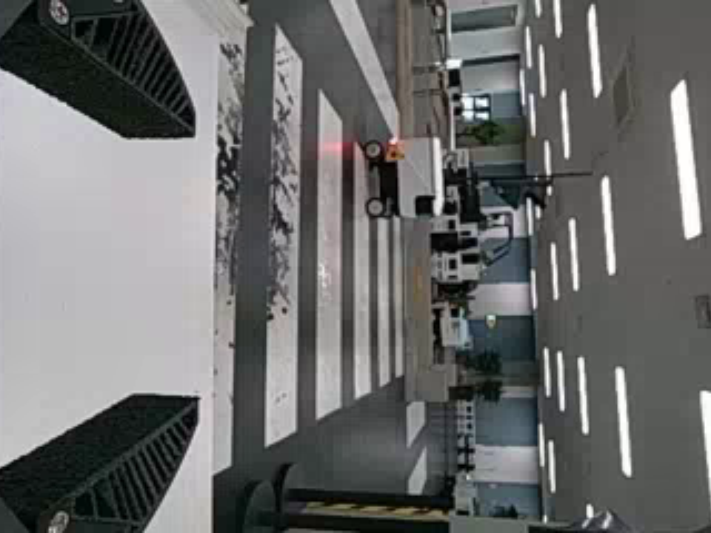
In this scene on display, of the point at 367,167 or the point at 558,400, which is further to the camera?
the point at 558,400

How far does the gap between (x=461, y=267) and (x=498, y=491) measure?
724.4 centimetres

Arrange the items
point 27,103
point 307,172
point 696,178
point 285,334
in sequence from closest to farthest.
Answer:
point 27,103, point 285,334, point 307,172, point 696,178

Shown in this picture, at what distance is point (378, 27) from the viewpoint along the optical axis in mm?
5488

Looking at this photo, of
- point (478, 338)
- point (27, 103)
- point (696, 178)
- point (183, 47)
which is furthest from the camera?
point (478, 338)

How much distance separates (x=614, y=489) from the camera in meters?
6.049

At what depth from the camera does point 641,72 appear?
464.4 centimetres

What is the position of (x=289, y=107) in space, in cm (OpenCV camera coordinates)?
(-37.9, -92.6, 282.4)

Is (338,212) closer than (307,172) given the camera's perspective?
No

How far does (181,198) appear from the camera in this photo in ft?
1.728

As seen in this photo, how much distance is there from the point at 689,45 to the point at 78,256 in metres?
4.585

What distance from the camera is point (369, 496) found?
2461 mm

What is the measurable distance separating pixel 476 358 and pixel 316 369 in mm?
10813

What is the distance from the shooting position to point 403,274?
650.8 centimetres

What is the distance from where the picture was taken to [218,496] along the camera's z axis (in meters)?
1.954

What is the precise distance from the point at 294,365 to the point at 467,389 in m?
11.451

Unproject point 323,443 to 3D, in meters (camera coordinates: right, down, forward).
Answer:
(-0.207, 1.158, 3.172)

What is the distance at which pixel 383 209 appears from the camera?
15.069ft

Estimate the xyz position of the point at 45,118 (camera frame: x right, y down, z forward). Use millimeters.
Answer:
(-232, -111, 369)

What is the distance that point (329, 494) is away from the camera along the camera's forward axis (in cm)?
251.6

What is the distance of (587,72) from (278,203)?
6.099 meters

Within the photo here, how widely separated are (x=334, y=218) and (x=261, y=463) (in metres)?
1.836

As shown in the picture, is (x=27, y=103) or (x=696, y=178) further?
(x=696, y=178)
